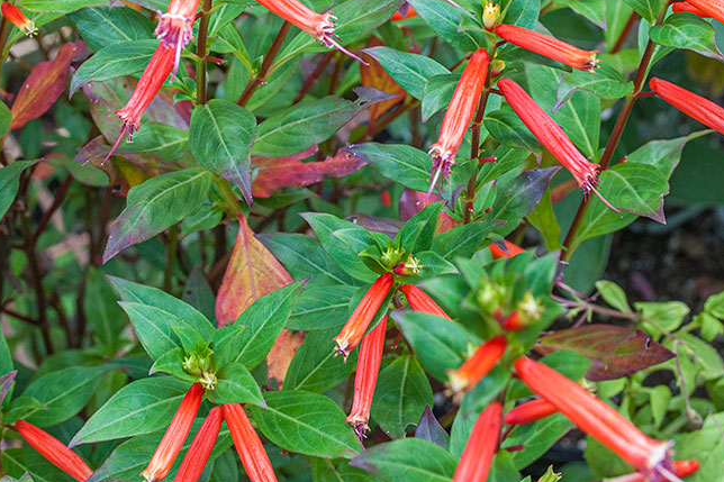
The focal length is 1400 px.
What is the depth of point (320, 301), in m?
0.327
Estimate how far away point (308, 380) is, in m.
0.343
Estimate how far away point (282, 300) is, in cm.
31.4
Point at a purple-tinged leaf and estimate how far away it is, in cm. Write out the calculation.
Position in the image: (608, 349)
Edges: (540, 343), (671, 356)
Size in the image = √((671 − 540)² + (356 − 343)²) = 132 px
Physical size ≈ 3.0 cm
Distance = focal length × physical size ÷ size in the image = 1400 × 3.0 ÷ 132 = 31.8 cm
